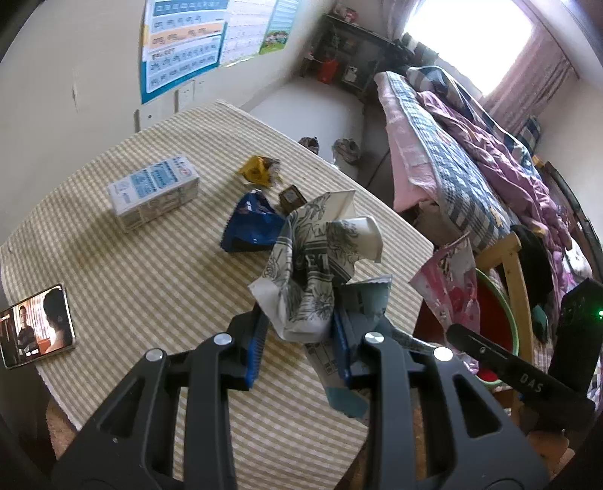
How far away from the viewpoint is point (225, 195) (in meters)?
0.298

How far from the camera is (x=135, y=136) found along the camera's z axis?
301 millimetres

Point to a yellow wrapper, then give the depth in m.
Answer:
(258, 171), 0.303 m

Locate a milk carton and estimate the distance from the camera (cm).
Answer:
(155, 192), 22.1 cm

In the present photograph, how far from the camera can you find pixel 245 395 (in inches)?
7.11

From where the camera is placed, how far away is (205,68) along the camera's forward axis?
2.005 feet

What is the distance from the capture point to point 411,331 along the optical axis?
27.5 cm

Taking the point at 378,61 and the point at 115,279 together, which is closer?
the point at 115,279

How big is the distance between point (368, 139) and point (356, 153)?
206 mm

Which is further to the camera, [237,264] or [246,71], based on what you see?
[246,71]

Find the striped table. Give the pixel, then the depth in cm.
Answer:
[150, 264], 21.7 cm

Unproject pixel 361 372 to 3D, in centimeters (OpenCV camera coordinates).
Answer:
(2.0, 4.3, 6.3)

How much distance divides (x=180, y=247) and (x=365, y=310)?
0.705ft

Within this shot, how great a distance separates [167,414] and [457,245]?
0.751ft

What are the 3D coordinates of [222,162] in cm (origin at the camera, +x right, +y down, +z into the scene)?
(-11.9, -11.4, 32.8)

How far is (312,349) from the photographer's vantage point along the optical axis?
0.350ft

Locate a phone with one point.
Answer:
(35, 332)

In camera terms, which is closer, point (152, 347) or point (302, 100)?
point (152, 347)

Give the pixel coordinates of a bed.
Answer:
(471,170)

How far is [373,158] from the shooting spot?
1.098m

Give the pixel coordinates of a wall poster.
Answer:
(181, 42)

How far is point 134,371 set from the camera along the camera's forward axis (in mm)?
52

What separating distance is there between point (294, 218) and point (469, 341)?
16.7 centimetres
